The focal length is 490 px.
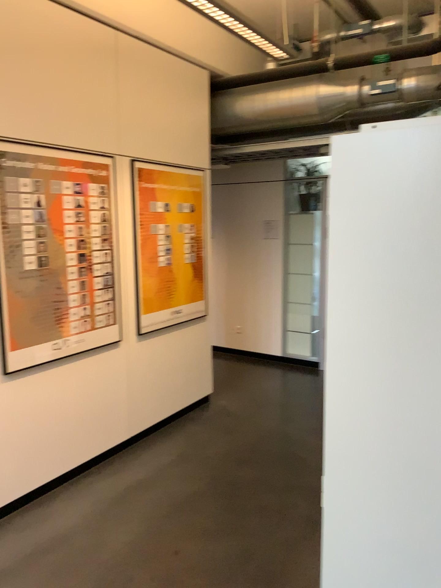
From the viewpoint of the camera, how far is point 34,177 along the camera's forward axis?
2.83 m

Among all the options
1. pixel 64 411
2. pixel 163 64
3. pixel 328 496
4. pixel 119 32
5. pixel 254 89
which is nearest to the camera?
pixel 328 496

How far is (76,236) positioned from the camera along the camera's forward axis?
313 cm

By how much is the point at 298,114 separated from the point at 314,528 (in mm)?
3194

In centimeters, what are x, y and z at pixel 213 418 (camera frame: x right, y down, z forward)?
(-5, 113, 423)

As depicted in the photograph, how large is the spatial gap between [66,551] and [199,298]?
93.3 inches

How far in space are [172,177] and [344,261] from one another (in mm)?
2951

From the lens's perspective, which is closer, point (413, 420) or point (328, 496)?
point (413, 420)

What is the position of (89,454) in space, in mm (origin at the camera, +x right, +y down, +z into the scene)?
(-890, 1146, 3354)

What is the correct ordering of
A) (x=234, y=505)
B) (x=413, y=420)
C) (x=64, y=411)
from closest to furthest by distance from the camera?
(x=413, y=420), (x=234, y=505), (x=64, y=411)

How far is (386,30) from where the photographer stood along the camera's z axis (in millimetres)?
3961

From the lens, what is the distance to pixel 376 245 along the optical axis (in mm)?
1162

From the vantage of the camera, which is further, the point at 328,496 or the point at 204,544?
the point at 204,544

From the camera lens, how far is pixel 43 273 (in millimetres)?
2916

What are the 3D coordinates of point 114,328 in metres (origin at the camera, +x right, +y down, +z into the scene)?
(-0.75, 0.29, 3.50)

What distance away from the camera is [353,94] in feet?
12.8

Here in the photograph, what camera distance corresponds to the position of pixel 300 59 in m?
4.15

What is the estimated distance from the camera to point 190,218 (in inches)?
167

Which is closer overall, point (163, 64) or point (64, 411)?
point (64, 411)

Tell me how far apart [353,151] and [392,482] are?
31.9 inches

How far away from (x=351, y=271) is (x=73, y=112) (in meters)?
2.46

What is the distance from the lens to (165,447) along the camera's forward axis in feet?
12.0

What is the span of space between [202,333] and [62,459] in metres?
1.72
